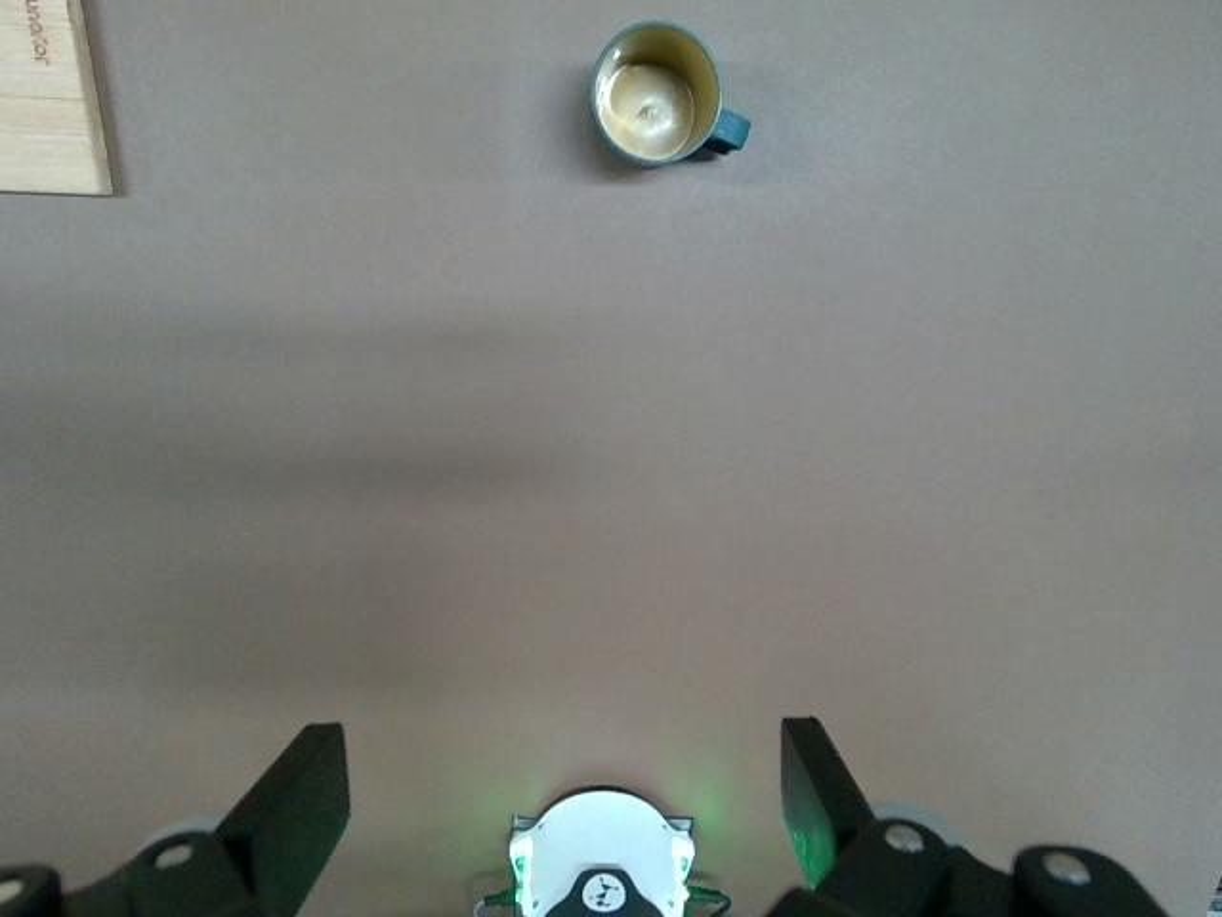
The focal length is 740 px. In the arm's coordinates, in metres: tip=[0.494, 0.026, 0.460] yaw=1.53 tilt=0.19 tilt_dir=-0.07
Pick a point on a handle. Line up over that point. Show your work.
Handle: at (732, 128)
Where the gripper would land: (598, 363)
Gap right in the image: about 0.092 m
Gap up in the image: about 0.167 m
Image right, in the arm's axes = (cos(yaw), sin(yaw)) = (cos(1.53), sin(1.53)) = (0.041, 0.999)
Image up, in the arm's axes = (-sin(yaw), cos(yaw)) = (-0.999, 0.041)
Move = gap right * image right + gap up * image up = 0.092 * (0.041, 0.999) + 0.167 * (-0.999, 0.041) = (-0.163, 0.099) m
New position = tip + move = (0.494, 0.026) + (-0.163, 0.099) = (0.331, 0.125) m
Distance to move = sqrt((-0.163)^2 + 0.099^2) = 0.191 m
Lined up to begin with (within 0.02 m)? 0.191 >= 0.02, so no
